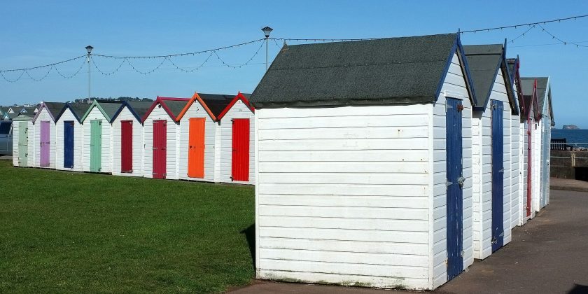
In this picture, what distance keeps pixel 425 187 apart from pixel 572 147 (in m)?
30.7

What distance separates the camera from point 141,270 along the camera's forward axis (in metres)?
10.3

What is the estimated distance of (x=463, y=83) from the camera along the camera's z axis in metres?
10.8

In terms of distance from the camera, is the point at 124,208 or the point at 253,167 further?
the point at 253,167

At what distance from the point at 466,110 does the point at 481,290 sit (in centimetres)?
277

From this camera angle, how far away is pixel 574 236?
46.8 ft

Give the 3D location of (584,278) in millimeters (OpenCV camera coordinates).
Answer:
(3815, 1726, 10211)

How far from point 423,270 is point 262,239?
2.10 m

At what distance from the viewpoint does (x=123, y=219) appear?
16219mm

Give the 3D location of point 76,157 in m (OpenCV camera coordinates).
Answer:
(-8.89, 0.41, 31.75)

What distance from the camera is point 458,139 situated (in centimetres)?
1045

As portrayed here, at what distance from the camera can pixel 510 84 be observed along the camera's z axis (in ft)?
44.5

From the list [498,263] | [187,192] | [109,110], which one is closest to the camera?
[498,263]

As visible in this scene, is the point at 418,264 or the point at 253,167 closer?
the point at 418,264

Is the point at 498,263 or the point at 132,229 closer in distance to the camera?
the point at 498,263

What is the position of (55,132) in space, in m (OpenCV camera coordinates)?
(-10.10, -0.61, 32.91)

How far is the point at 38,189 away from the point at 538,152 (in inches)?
558

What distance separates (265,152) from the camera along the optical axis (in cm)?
998

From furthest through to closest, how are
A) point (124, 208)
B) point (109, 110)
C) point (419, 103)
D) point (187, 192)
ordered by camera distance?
1. point (109, 110)
2. point (187, 192)
3. point (124, 208)
4. point (419, 103)

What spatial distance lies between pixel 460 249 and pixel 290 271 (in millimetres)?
2417

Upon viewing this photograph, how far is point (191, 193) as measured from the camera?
71.8ft

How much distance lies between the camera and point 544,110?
19609 mm

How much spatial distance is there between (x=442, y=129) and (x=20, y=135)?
2936 cm
